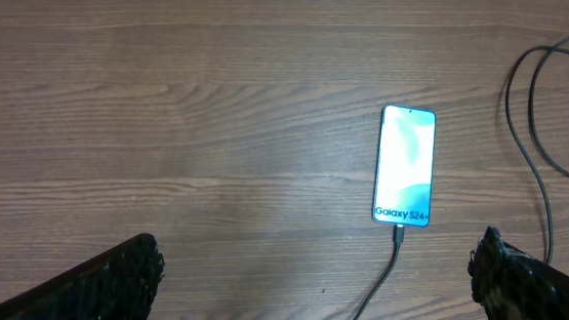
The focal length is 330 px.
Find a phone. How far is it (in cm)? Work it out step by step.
Position in the image: (406, 165)
Edges: (400, 225), (408, 108)
Apparent size = sqrt((408 - 400)^2 + (225 - 108)^2) = 117 px
Physical size: about 15.7 cm
Distance = focal length * physical size / apparent size = 330 * 15.7 / 117 = 44.3 cm
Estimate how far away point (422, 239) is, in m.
0.438
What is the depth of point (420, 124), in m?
0.459
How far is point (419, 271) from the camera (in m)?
0.429
